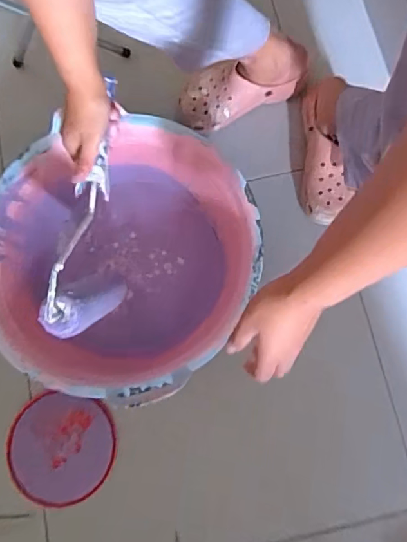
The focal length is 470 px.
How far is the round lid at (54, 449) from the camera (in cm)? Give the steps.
Edges: (57, 392), (57, 508)
Physical span: about 18.9 cm
Span in pixels = 508 - 392 = 116 px
Distance from the camera = focal length * physical span / span in pixels = 470 * 18.9 / 116 = 76.6 cm
